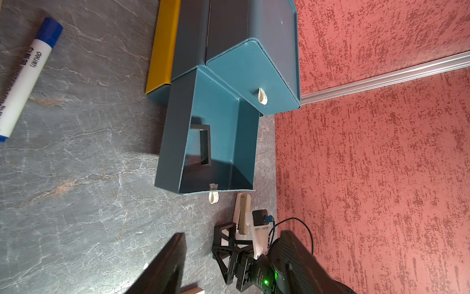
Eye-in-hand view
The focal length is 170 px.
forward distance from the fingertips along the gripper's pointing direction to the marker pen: 175 millimeters.
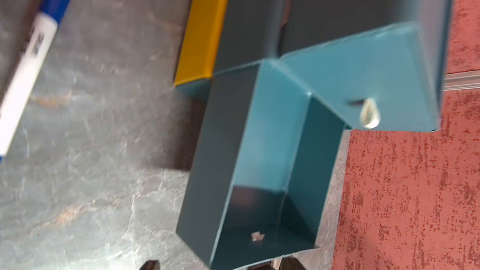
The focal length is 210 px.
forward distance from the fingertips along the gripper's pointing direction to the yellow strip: 189 millimeters.
